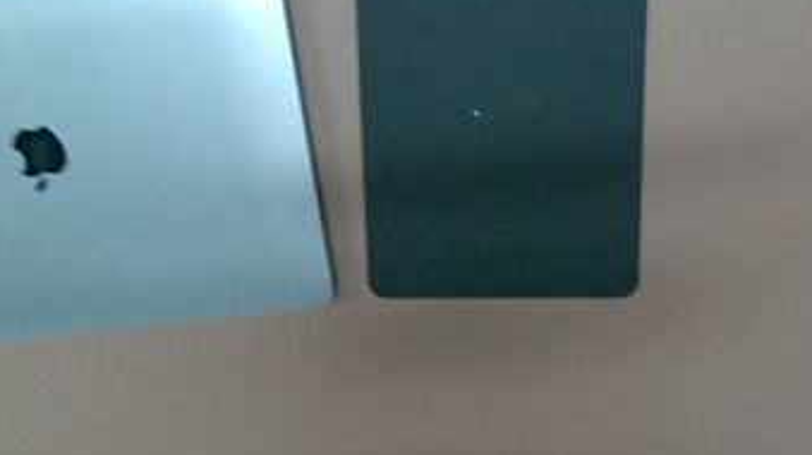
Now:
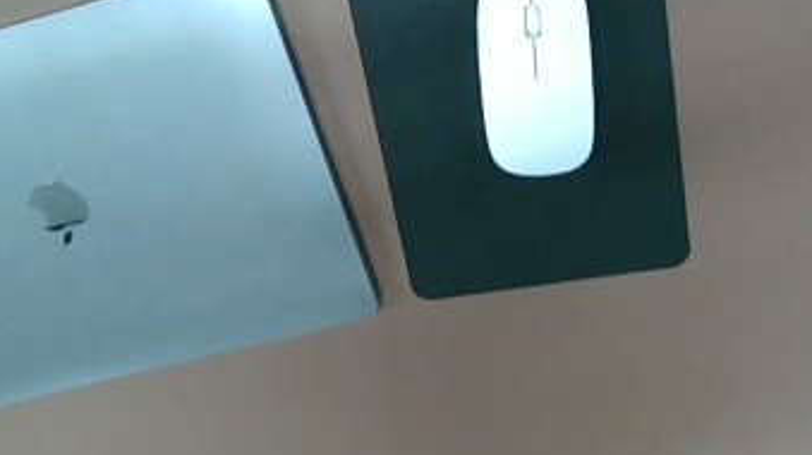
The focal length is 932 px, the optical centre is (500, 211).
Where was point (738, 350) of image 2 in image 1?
[673, 390]
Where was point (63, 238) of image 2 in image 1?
[36, 186]
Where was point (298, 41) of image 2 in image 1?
[301, 29]
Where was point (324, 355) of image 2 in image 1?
[271, 342]
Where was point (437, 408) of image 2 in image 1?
[373, 411]
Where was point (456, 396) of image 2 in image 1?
[394, 401]
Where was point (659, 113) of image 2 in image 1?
[626, 147]
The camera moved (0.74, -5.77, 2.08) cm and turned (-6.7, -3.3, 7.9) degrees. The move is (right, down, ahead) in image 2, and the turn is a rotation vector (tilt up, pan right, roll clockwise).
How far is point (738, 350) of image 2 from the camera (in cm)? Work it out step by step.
In image 1: (673, 390)
Lens distortion: small
Without the rotation = (673, 390) rotated by (6.7, 3.3, -7.9) degrees = (742, 252)
Disparity in y = 252 − 350 = -98 px
Pixels from centre = 252 − 211 = 41 px
Depth = (focal length × move down − pixels from centre × move ahead) ÷ disparity = (932 × (-5.77) − 41 × 2.08) ÷ (-98) = (-5377.64 − 85.28) ÷ (-98) = -5462.92 ÷ (-98) = 55.7 cm
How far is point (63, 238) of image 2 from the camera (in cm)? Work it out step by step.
In image 1: (36, 186)
Lens distortion: small
Without the rotation = (36, 186) rotated by (6.7, 3.3, -7.9) degrees = (92, 138)
Disparity in y = 138 − 238 = -100 px
Pixels from centre = 138 − 211 = -73 px
Depth = (focal length × move down − pixels from centre × move ahead) ÷ disparity = (932 × (-5.77) − (-73) × 2.08) ÷ (-100) = (-5377.64 − (-151.84)) ÷ (-100) = -5225.8 ÷ (-100) = 52.3 cm
